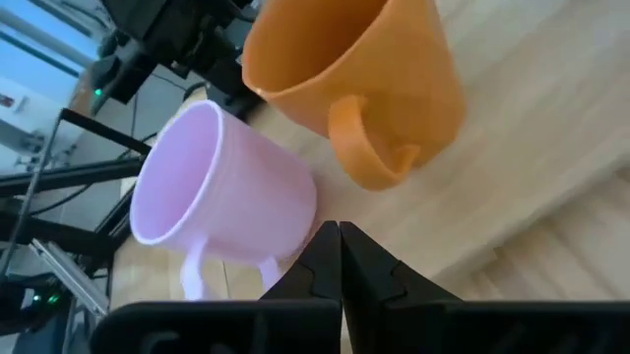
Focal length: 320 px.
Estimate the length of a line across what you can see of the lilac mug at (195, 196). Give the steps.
Actual size ≈ 11.0 cm
Edges: (145, 163), (286, 257)
Apparent size = sqrt((286 - 145)^2 + (257 - 163)^2) = 169 px
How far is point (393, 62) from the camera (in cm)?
12.2
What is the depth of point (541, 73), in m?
0.165
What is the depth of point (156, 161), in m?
0.209
